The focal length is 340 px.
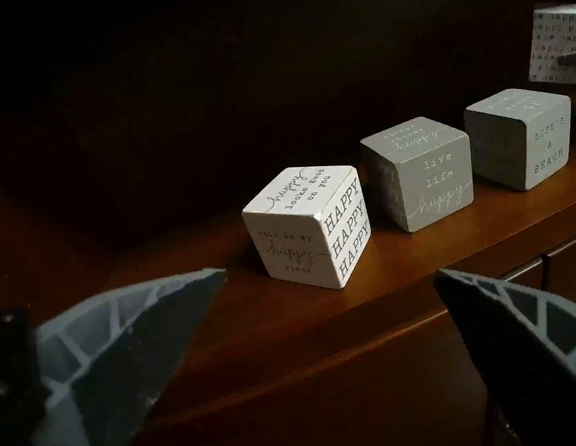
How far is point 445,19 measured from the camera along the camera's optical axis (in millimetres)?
427

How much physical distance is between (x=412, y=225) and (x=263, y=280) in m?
0.15

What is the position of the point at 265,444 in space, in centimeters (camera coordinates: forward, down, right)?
(33.5, 22.4, -2.4)

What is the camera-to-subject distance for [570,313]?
0.06 m

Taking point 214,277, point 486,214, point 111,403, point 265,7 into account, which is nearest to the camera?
point 111,403

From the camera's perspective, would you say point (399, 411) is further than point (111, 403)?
Yes

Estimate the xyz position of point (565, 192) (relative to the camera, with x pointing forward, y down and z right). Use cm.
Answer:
(26.9, -2.4, 25.8)

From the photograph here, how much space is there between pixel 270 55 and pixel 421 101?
243 mm

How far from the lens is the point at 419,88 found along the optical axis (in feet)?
1.55

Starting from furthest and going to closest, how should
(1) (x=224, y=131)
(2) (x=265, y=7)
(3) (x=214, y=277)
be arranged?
(1) (x=224, y=131) → (2) (x=265, y=7) → (3) (x=214, y=277)

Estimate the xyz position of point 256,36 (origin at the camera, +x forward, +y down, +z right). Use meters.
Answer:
(0.414, -0.243, -0.044)

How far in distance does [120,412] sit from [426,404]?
37.3 centimetres

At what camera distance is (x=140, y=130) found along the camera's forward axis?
456 mm

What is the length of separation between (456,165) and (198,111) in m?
0.34

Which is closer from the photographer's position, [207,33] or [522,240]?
[522,240]

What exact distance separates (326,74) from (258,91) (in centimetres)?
10.0

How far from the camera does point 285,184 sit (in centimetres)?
29.9

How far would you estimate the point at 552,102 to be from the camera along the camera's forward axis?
264mm

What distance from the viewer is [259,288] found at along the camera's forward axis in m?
0.32

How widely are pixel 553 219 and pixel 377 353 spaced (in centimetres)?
19.2

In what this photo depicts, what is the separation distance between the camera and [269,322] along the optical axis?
278 mm

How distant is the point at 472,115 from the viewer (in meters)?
0.31

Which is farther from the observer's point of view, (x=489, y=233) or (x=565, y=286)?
(x=565, y=286)
